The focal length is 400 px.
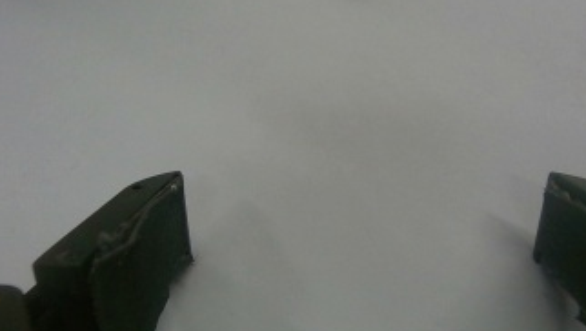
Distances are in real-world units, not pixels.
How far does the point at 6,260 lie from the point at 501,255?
13.8 cm

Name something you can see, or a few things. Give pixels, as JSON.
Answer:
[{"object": "bare mat", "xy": [352, 86]}]

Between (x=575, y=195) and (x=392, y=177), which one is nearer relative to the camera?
(x=575, y=195)

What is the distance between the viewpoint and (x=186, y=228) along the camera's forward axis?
0.095 m

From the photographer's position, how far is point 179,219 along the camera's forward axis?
91 millimetres

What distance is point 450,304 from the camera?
0.329ft

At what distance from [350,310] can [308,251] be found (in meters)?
0.019

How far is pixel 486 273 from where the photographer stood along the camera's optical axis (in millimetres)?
103

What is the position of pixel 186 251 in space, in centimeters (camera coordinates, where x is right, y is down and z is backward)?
(-2.5, 2.1, -9.7)

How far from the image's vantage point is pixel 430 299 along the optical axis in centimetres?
10.2

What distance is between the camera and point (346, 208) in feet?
0.386

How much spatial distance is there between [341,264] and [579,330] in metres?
0.057

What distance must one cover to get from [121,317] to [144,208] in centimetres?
1.9

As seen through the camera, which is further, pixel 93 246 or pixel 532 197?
pixel 532 197

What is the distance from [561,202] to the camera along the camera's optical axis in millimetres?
74

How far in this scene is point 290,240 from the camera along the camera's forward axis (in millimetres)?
113

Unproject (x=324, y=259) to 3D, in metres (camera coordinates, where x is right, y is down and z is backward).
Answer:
(0.009, 0.026, -0.110)

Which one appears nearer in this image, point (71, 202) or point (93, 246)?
point (93, 246)
